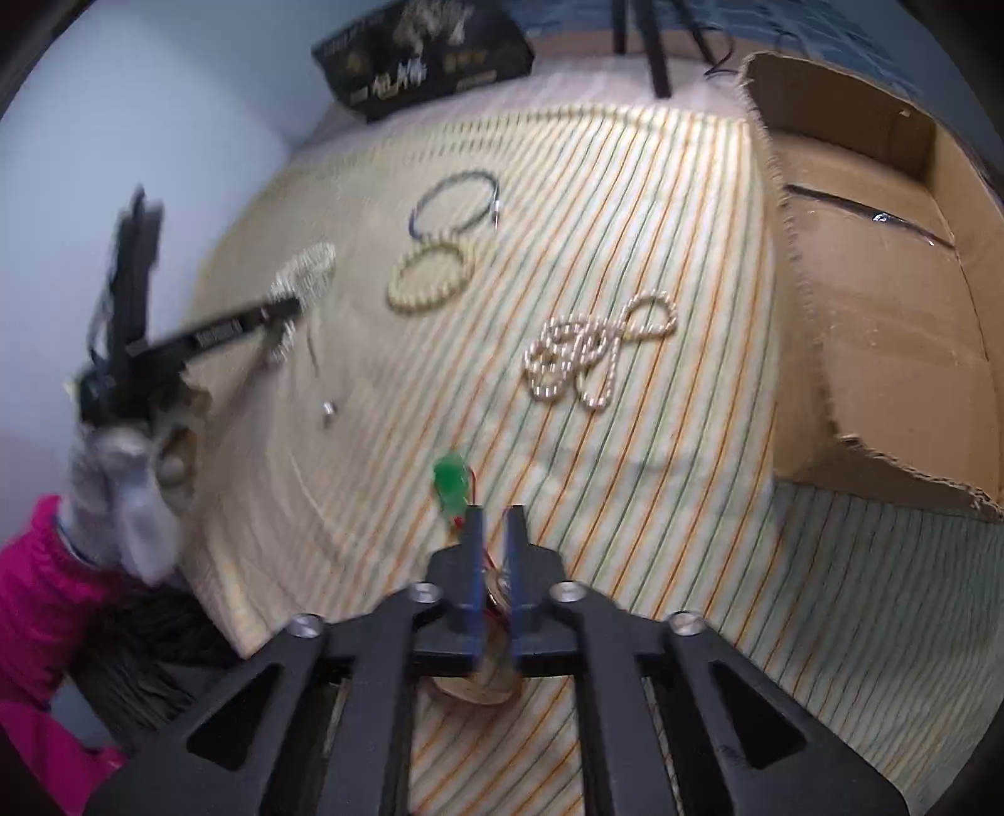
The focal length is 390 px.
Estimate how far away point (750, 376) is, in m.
0.135
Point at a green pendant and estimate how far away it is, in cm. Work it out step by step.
Location: (450, 481)
Edges: (451, 452), (451, 529)
Apparent span = 529 - 452 = 77 px
Actual span ≈ 3.5 cm
Depth = focal length · actual span / apparent span = 390 · 3.5 / 77 = 17.7 cm
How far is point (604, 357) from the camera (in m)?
0.164
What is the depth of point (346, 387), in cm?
22.2
